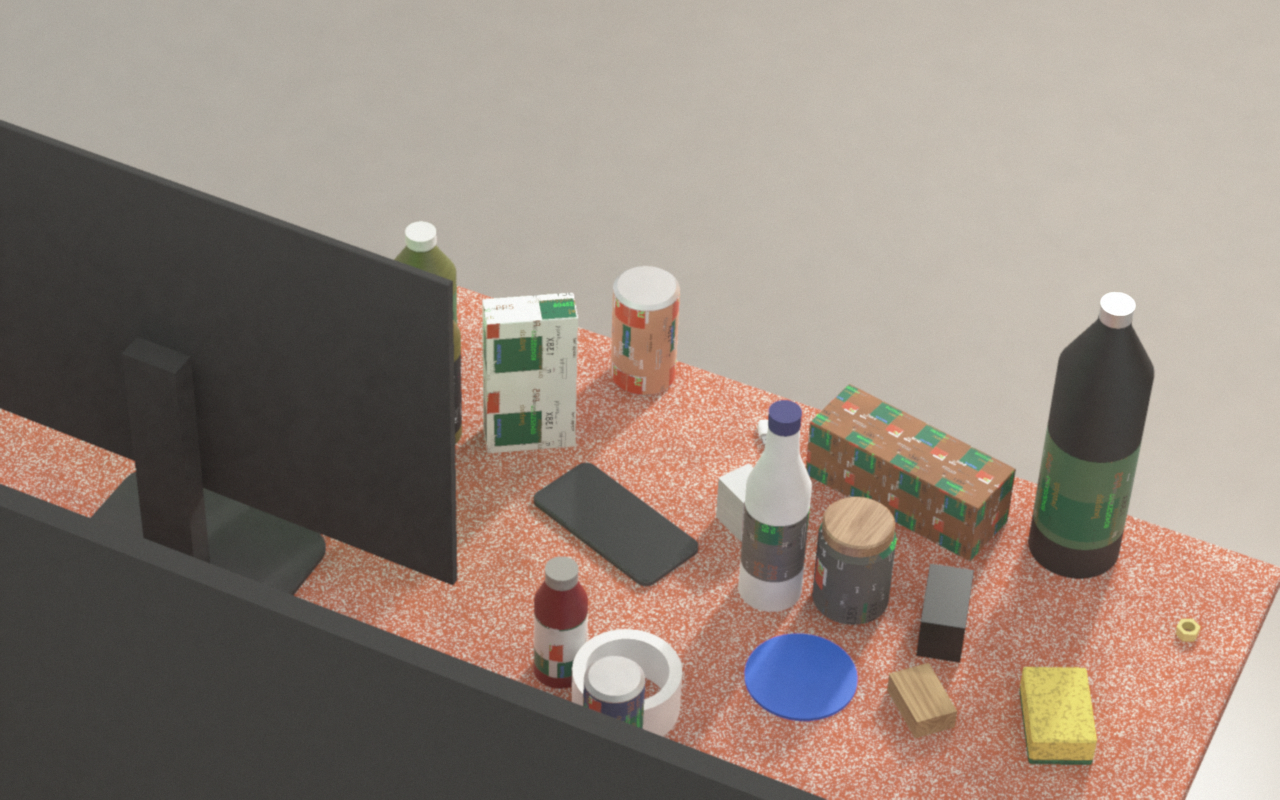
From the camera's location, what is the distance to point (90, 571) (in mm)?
2329

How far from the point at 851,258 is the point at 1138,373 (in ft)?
4.780

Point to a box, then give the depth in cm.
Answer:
(910, 471), 291.9 cm

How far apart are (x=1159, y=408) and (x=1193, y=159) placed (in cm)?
53.1

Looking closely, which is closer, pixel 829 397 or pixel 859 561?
pixel 859 561

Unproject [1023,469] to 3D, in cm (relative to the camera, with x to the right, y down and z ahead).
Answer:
(48.9, 8.9, 391.5)

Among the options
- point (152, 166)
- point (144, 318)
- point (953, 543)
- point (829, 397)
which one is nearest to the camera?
point (144, 318)

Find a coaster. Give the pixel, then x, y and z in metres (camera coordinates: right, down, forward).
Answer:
[800,677], at (0.147, 0.254, 2.818)

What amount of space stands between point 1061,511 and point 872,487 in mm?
193

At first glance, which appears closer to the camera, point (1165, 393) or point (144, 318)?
point (144, 318)

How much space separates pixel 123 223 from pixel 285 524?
41.6cm

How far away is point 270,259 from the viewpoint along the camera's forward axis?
101.30 inches

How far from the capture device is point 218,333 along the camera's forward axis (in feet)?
8.746

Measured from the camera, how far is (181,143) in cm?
434.2

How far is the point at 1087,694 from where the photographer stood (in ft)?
9.100

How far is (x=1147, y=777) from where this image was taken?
274.9 cm

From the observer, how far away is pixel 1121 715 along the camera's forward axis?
2801 mm

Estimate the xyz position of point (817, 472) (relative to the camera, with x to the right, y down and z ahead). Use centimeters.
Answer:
(17.3, 7.1, 300.1)

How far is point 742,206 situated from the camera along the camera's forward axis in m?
4.278
